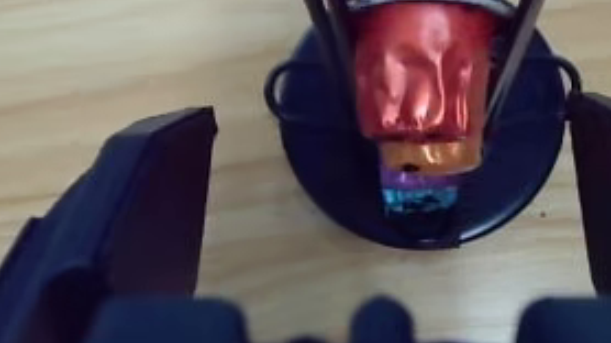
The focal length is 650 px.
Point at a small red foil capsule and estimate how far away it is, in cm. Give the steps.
Position in the image: (420, 42)
Edge pixels: (357, 82), (486, 82)
Size in the image = 486 - 357 = 129 px
True size ≈ 2.7 cm
Distance from the camera = focal length × true size / size in the image = 650 × 2.7 / 129 = 13.6 cm
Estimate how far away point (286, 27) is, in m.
0.271
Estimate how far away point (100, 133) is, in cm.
26.3
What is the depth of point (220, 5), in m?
0.274
